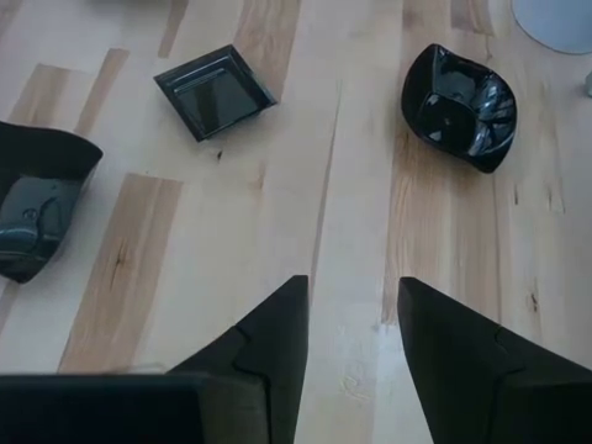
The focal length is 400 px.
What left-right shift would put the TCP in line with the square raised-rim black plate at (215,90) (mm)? 84mm left.
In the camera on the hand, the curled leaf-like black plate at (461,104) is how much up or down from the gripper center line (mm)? Go 37mm up.
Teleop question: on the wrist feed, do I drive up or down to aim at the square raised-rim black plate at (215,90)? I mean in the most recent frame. Up in the wrist-cam view.
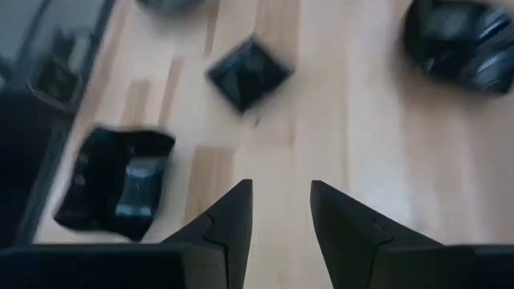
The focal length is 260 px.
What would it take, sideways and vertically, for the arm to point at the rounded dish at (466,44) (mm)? That's 156mm right and 60mm up.
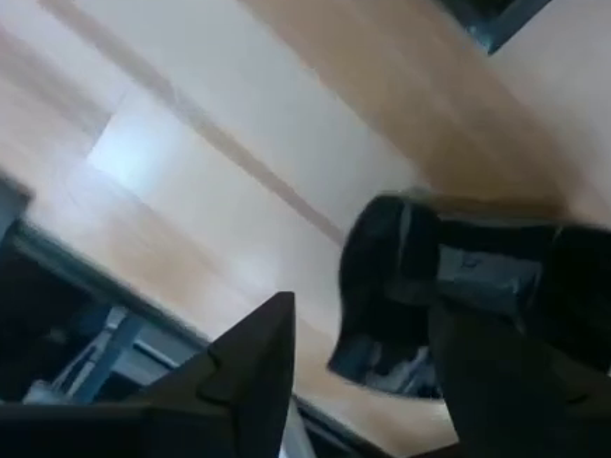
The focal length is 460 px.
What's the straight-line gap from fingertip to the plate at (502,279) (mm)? The plate at (502,279) is 59mm away.
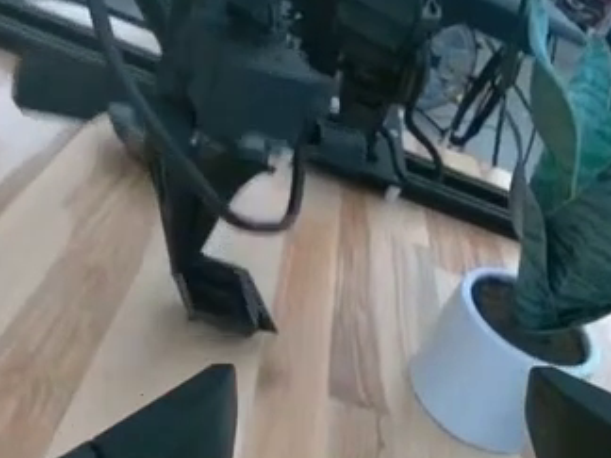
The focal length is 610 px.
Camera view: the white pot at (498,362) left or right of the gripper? Right, as far as I can tell.
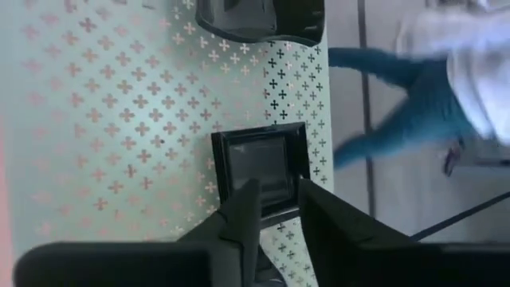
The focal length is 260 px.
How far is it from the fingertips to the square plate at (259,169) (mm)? I'd put it at 53mm.
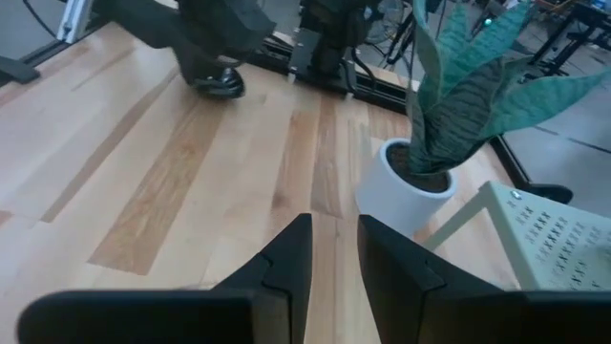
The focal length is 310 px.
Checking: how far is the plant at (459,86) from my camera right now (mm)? 228mm.
